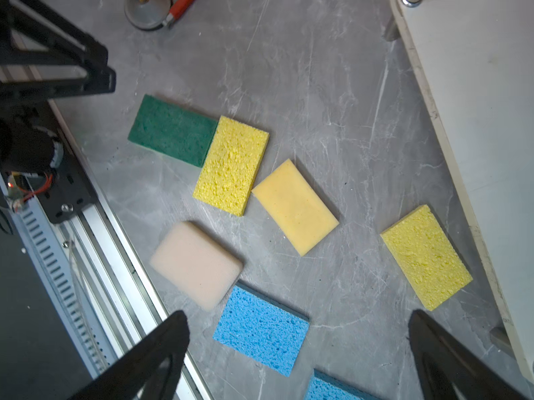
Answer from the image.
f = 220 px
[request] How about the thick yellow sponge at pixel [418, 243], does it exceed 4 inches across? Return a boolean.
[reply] false
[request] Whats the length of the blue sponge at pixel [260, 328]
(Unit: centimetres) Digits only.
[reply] 12.0
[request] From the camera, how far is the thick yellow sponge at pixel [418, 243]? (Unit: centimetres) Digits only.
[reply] 32.8
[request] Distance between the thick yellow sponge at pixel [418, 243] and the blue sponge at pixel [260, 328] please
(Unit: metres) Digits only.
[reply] 0.255
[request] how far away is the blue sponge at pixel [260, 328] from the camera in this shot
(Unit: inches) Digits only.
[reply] 12.7
